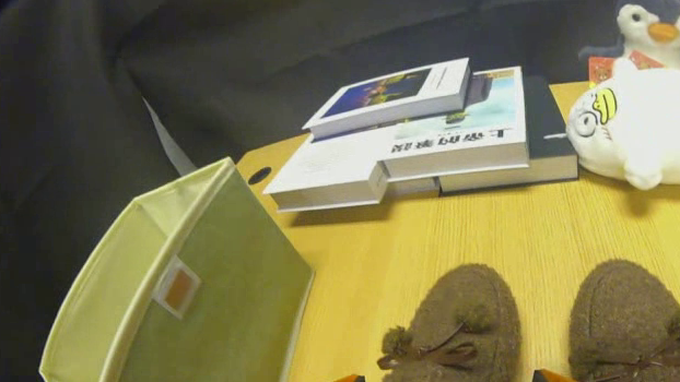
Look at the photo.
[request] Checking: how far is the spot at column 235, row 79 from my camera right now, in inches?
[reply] 32.7
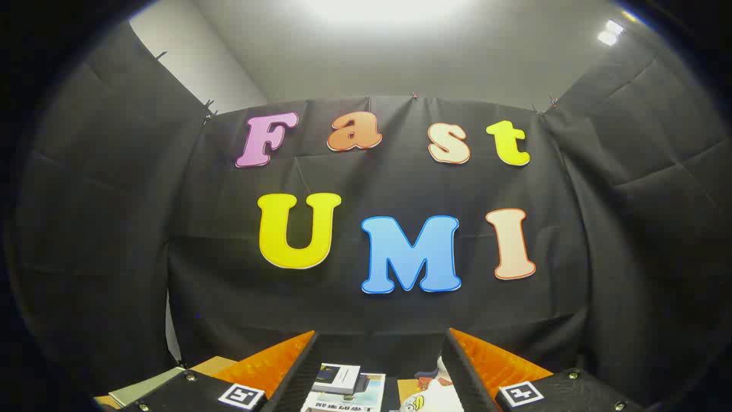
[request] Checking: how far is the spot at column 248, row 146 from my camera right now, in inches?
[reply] 42.3
